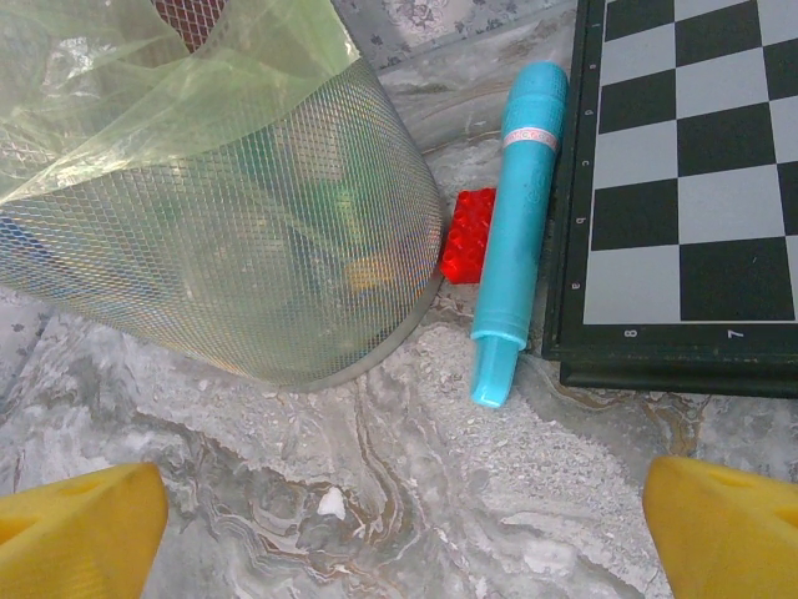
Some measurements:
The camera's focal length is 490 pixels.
Input: Dragging the teal tube to the right in the image: away from the centre or toward the centre?
Output: away from the centre
Input: Would the red block @ [466, 242] have a bigger row number than the teal tube in an image array where row 0 is the top?
Output: yes
